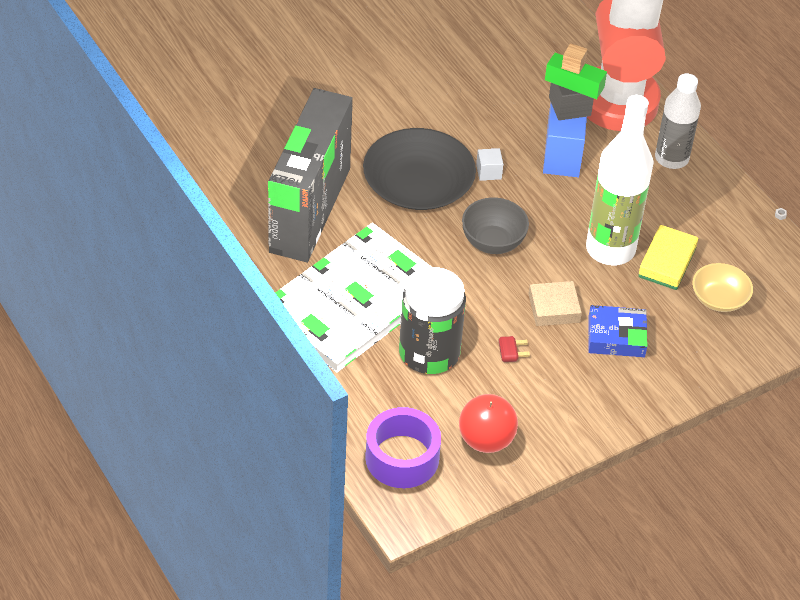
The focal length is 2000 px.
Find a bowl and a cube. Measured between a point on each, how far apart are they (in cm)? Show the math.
Bowl: at (419, 168), depth ≈ 310.2 cm
Cube: at (489, 164), depth ≈ 307.1 cm
Gap across the image ≈ 10.7 cm
Depth gap = 310.2 - 307.1 = 3.1 cm
Total distance = √(gap across the image² + depth gap²) = √(10.7² + 3.1²) = 11.1 cm
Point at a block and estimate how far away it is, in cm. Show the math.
Location: (575, 81)
Edge pixels: (547, 65), (604, 86)
Span in pixels = √((604 - 547)² + (86 - 65)²) = 61 px
Real span ≈ 9.2 cm
Depth = focal length × real span / span in pixels = 2000 × 9.2 / 61 = 301.6 cm
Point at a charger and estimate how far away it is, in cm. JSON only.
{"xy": [511, 349], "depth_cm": 286.1}
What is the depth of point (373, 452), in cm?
269.0
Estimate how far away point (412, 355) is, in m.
2.817
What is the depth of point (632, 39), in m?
3.043
